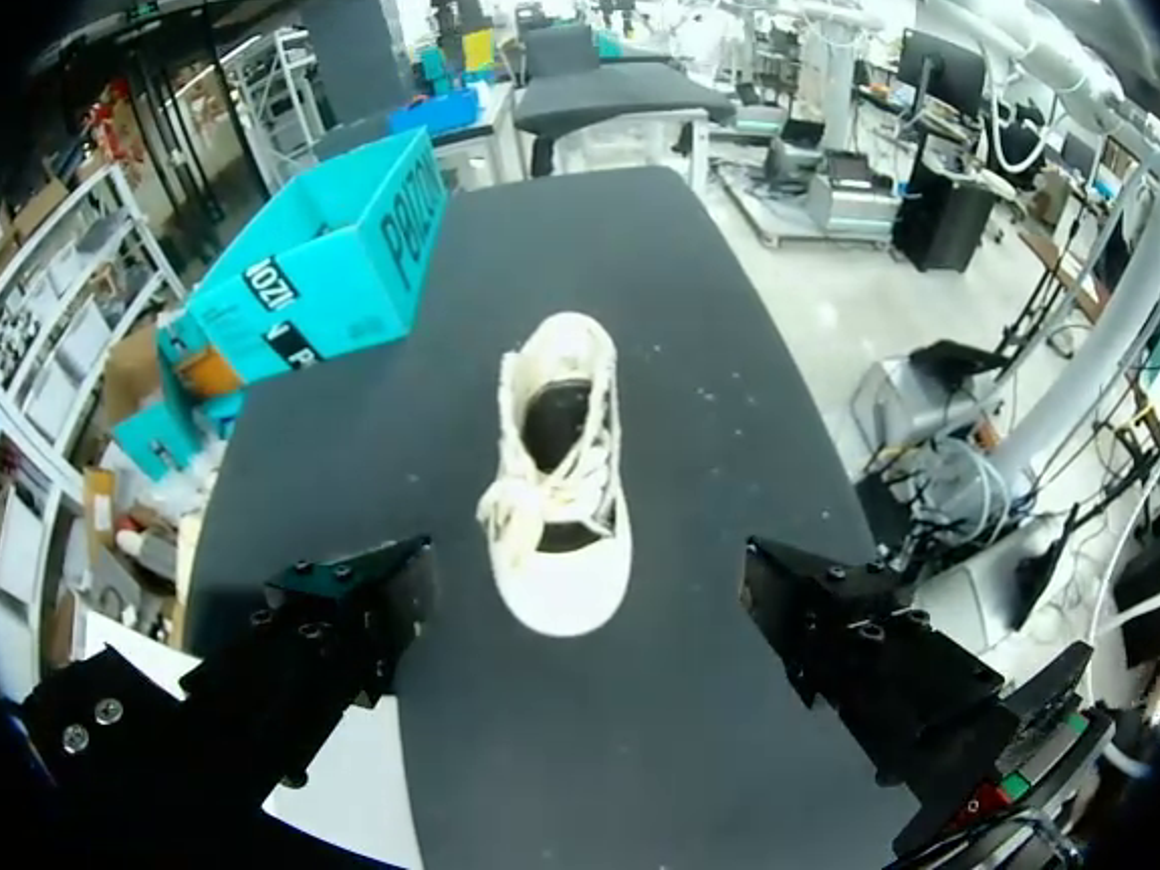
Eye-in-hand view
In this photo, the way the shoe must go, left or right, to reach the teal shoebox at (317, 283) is left.
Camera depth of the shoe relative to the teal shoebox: closer.
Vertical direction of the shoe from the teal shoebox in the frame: down
